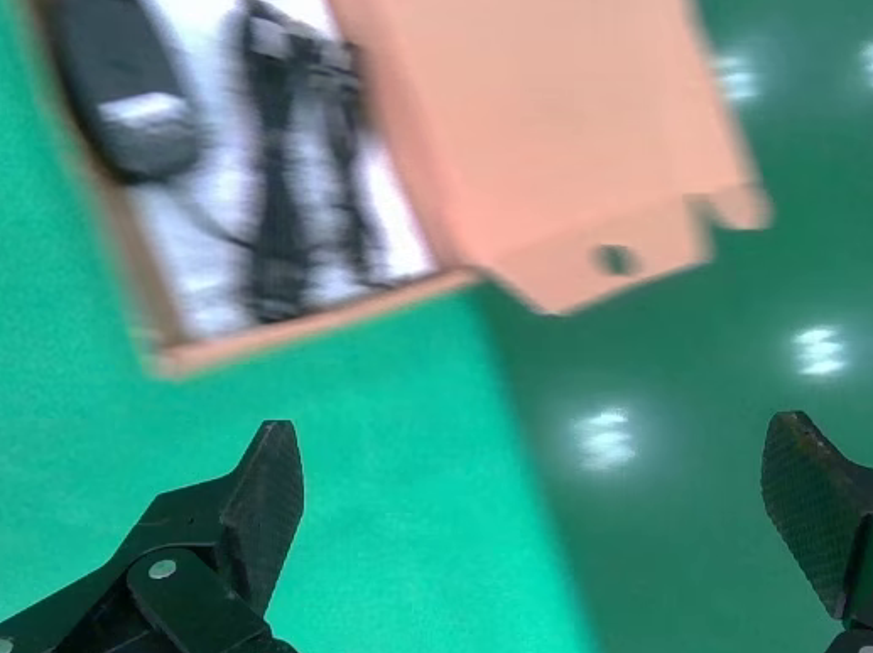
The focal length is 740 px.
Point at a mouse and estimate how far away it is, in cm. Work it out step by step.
Position in the image: (134, 108)
Edges: (71, 105), (170, 58)
Size in pixels = sqrt((170 - 71)^2 + (105 - 58)^2) = 110 px
Real size: about 5.6 cm
Distance from the camera = focal length * real size / size in pixels = 740 * 5.6 / 110 = 37.7 cm
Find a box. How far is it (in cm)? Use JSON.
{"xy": [551, 113], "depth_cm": 45.3}
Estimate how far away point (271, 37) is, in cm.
43.7
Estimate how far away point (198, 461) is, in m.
0.394
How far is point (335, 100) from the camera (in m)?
0.450
